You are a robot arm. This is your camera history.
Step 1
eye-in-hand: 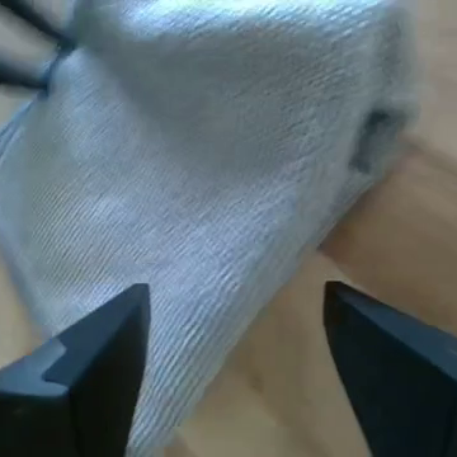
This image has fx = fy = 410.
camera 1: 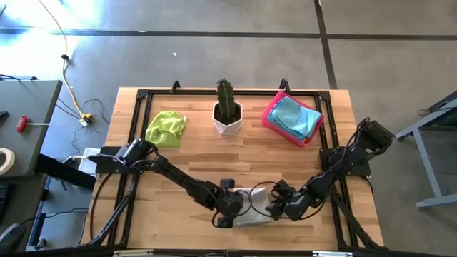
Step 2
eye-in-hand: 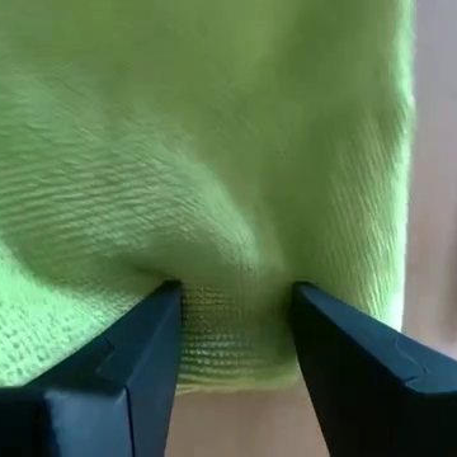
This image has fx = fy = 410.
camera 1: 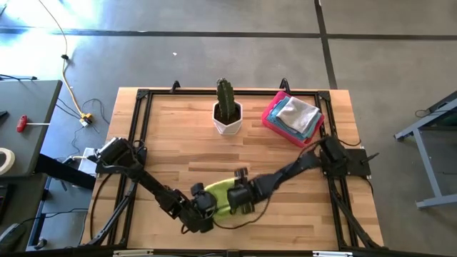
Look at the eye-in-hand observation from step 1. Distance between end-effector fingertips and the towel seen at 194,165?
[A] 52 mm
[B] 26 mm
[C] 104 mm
A
